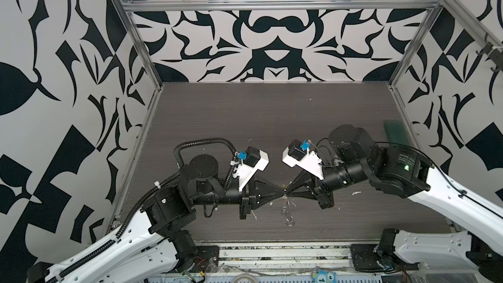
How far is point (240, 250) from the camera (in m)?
0.785
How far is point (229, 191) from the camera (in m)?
0.528
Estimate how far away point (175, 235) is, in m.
0.665
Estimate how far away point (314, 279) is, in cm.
71.0
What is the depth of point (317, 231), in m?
0.810
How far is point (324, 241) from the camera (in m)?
0.802
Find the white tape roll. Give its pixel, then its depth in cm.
(243, 275), 72.4 cm
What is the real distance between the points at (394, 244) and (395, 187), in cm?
33.6
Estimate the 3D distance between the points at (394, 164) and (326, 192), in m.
0.146
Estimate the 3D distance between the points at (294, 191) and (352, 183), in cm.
13.1
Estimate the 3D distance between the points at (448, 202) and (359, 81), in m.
0.932
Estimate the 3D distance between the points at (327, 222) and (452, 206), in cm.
48.3
